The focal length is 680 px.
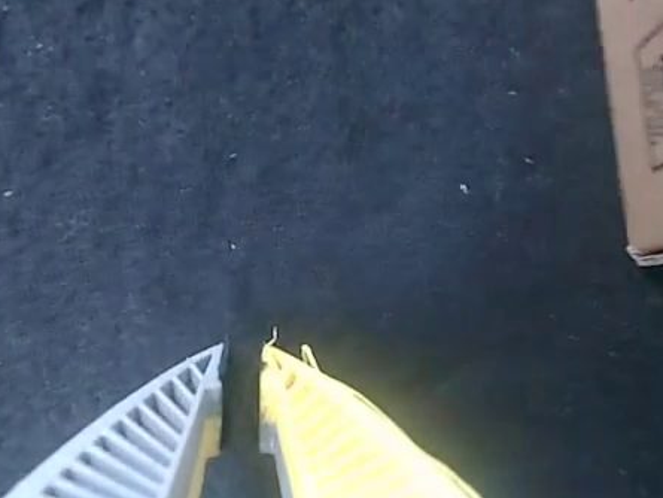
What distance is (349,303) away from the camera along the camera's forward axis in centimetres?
14.1

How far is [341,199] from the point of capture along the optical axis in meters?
0.14

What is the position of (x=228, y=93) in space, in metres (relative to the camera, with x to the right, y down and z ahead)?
(-0.022, -0.034, 0.147)

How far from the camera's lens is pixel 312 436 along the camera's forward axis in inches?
4.22

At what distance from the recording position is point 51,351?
0.14 m

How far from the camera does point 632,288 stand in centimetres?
13.9

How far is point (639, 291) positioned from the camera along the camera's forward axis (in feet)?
0.46

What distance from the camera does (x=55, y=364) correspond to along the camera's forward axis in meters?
0.14

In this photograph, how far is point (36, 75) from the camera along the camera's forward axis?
15.4 cm

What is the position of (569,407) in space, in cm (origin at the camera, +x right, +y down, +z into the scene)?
(4.7, 3.1, 13.6)

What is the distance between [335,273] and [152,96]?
57mm

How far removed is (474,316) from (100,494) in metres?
0.08

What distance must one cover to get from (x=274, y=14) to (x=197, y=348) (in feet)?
0.24

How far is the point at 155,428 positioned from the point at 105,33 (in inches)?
3.85

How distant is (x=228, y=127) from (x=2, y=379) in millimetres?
73

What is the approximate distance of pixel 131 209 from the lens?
14.5cm

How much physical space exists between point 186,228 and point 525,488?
87mm

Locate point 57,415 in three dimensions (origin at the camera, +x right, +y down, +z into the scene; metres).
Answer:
(-0.058, 0.035, 0.142)
